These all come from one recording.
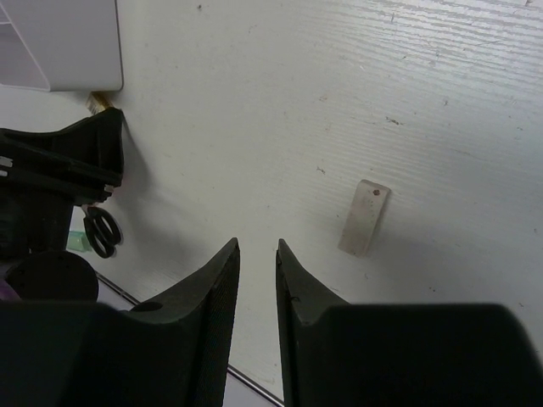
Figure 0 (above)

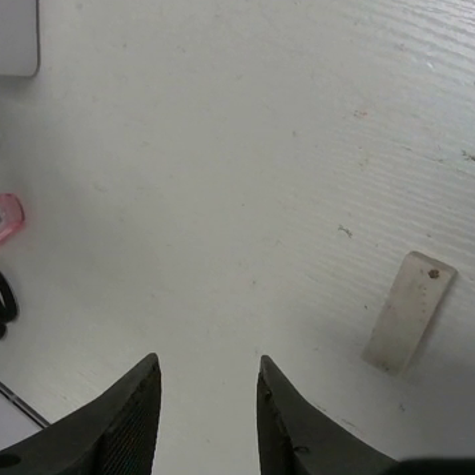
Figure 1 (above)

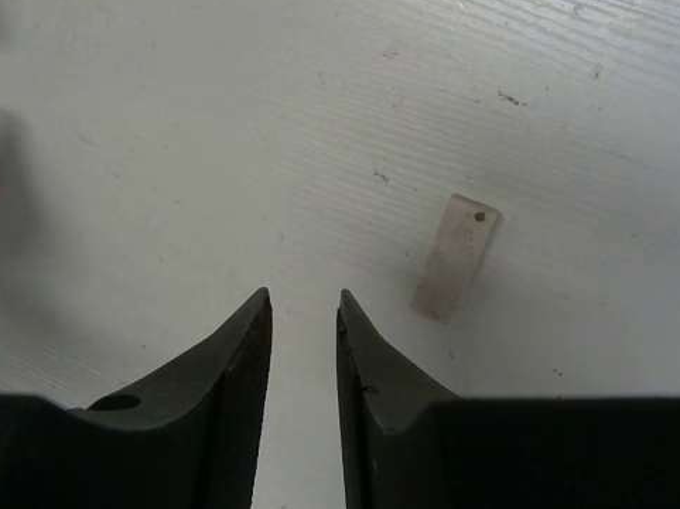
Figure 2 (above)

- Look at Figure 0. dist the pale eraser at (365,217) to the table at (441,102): 85 millimetres
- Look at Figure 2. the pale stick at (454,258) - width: 21 millimetres
